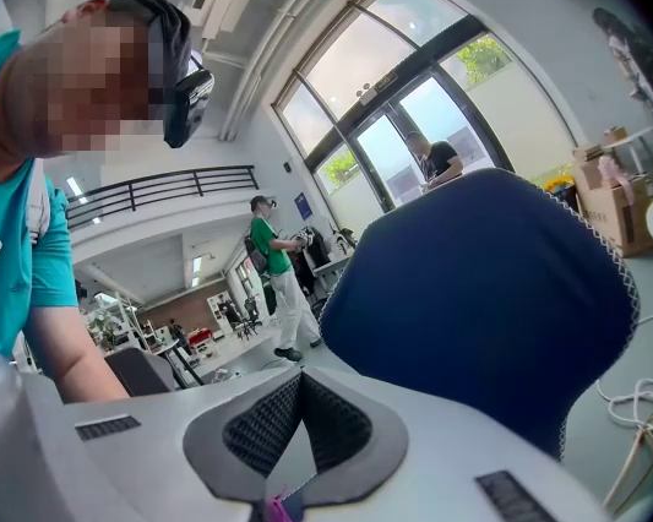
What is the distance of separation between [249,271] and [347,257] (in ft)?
13.879

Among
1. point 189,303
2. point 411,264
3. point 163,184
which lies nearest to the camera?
point 411,264

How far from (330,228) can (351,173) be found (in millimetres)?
923

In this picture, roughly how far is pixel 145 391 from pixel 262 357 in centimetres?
172.1

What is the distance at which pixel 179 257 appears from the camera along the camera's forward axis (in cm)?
362.0

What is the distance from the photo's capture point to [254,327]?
491.2cm

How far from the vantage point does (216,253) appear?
186.12 inches

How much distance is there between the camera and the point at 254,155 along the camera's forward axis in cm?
356.4

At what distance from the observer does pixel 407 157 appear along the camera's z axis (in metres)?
2.184

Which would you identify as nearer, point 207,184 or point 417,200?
point 417,200

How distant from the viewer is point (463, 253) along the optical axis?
0.200 metres

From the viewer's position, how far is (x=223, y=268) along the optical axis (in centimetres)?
609.9

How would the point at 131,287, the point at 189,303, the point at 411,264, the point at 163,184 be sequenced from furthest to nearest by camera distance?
the point at 189,303, the point at 131,287, the point at 163,184, the point at 411,264

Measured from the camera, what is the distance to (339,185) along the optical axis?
2.960m

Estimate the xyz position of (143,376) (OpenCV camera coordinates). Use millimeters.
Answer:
(-778, 493, 481)

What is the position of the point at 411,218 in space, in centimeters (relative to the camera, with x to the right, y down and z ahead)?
(12.5, -6.3, 26.5)

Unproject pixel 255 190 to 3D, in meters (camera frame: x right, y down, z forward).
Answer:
(-1.351, -1.396, 3.344)

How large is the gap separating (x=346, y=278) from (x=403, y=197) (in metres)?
2.452

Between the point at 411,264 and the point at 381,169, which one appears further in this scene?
the point at 381,169

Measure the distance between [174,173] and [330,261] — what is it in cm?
319.9

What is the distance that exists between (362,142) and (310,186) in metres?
1.071

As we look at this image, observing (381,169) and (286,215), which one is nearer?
(381,169)

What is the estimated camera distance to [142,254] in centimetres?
262.5
